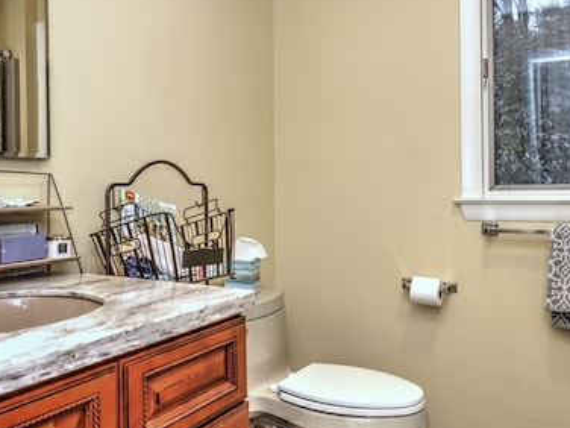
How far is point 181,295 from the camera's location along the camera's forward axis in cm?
113

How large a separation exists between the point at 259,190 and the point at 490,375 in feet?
3.61

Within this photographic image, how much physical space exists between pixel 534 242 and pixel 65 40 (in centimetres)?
164

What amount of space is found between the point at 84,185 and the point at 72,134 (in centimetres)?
15

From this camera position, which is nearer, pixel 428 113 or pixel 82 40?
pixel 82 40

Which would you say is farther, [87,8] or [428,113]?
[428,113]

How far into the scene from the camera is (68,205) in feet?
5.05

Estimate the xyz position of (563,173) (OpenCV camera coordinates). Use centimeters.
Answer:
(96, -14, 211)

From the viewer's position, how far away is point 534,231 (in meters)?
2.04

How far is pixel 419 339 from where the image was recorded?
2.27 meters

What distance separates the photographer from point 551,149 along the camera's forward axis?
212cm

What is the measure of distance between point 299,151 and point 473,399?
1157mm

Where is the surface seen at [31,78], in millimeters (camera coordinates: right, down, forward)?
(-647, -345, 1418)

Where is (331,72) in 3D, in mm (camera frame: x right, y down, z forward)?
(186, -582, 2380)

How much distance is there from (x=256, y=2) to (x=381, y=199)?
38.0 inches

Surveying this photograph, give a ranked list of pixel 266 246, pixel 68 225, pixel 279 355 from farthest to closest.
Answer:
pixel 266 246 > pixel 279 355 > pixel 68 225

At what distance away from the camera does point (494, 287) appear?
7.02 ft

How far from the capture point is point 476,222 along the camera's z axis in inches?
84.7

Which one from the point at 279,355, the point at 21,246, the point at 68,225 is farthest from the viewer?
the point at 279,355

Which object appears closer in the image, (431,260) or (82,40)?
(82,40)

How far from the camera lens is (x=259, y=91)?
242 cm

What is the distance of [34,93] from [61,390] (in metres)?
0.93

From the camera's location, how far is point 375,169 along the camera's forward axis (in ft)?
7.56
